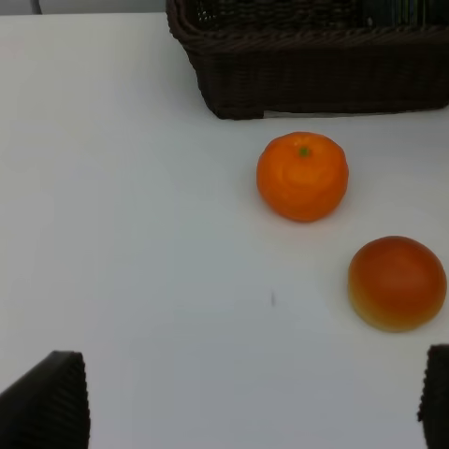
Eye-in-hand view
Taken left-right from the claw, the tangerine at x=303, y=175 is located 0.045 m right.
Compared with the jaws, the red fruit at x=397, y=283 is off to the right.
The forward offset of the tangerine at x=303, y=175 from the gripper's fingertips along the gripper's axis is 0.291 m.
